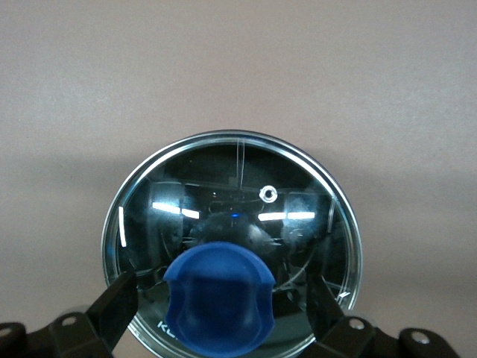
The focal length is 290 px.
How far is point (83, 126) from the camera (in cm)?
27.3
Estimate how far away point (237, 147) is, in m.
0.19
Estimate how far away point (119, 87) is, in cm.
26.6
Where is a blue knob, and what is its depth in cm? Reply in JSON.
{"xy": [219, 296], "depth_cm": 14.8}
